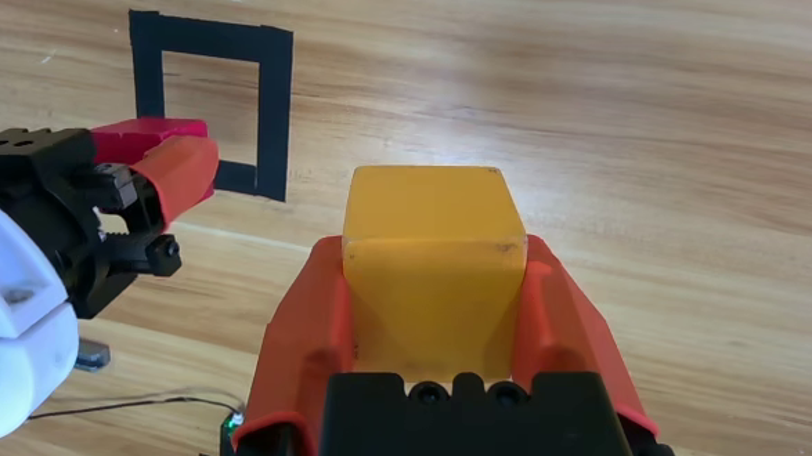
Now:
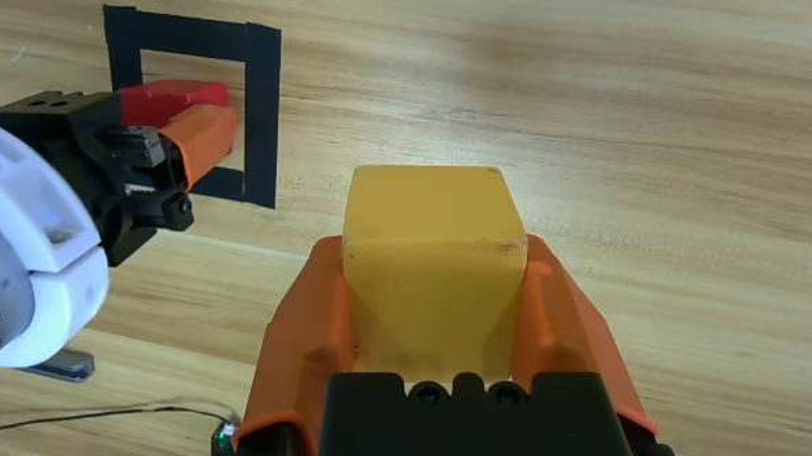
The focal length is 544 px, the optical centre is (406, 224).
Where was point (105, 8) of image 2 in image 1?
[131, 13]
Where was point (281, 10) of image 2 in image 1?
[293, 13]
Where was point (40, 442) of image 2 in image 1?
[56, 433]
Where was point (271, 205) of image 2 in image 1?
[282, 198]
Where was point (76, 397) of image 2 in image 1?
[93, 387]
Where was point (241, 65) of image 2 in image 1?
[255, 65]
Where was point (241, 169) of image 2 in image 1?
[253, 164]
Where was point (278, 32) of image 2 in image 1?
[290, 34]
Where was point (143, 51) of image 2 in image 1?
[164, 53]
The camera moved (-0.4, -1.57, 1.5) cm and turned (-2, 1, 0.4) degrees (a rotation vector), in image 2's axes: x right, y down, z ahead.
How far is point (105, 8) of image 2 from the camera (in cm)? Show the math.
Match in image 1: (131, 13)
Lens distortion: small
Corrected for the turn = (131, 13) rotated by (2, -1, -0.4) degrees = (113, -9)
Parallax in y = -9 − 8 = -17 px
Pixels from centre = -9 − 224 = -233 px
Depth = (focal length × move down − pixels from centre × move ahead) ÷ parallax = (544 × (-1.57) − (-233) × 1.5) ÷ (-17) = (-854.08 − (-349.5)) ÷ (-17) = -504.58 ÷ (-17) = 29.7 cm
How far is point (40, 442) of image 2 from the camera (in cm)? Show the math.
Match in image 1: (56, 433)
Lens distortion: small
Corrected for the turn = (56, 433) rotated by (2, -1, -0.4) degrees = (48, 416)
Parallax in y = 416 − 442 = -26 px
Pixels from centre = 416 − 224 = 192 px
Depth = (focal length × move down − pixels from centre × move ahead) ÷ parallax = (544 × (-1.57) − 192 × 1.5) ÷ (-26) = (-854.08 − 288) ÷ (-26) = -1142.08 ÷ (-26) = 43.9 cm
